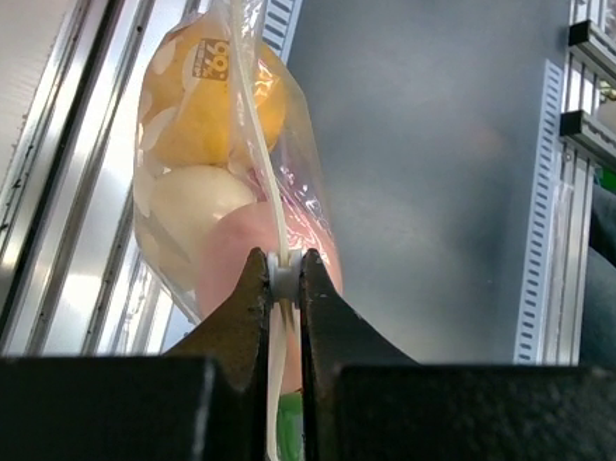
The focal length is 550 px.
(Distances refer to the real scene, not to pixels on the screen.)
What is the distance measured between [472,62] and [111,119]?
1.241 ft

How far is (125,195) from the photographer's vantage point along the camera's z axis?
34.4cm

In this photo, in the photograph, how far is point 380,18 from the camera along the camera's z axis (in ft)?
1.582

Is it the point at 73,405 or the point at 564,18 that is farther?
the point at 564,18

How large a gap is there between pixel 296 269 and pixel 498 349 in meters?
0.478

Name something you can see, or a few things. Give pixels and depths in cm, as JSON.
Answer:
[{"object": "yellow-orange ball", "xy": [212, 107], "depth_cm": 18.5}, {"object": "bag", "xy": [263, 65], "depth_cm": 19.1}, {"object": "cream egg", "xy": [194, 205], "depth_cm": 18.0}]

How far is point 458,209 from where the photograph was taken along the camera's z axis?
0.532 meters

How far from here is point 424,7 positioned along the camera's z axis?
51.6 cm

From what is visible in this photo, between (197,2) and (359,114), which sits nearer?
(197,2)

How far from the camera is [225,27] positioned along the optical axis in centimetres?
19.0

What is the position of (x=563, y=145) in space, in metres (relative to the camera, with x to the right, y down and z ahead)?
(0.303, -0.102, 0.650)

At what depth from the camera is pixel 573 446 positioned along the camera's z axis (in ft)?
0.108

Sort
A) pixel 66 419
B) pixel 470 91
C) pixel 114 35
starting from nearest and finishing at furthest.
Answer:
pixel 66 419, pixel 114 35, pixel 470 91

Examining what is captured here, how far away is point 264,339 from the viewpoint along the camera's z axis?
0.088 metres

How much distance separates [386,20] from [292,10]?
105mm

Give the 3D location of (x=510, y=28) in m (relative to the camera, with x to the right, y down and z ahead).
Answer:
(0.224, -0.225, 0.599)

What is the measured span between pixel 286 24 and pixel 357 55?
0.242 feet

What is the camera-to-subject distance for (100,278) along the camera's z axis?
1.096ft
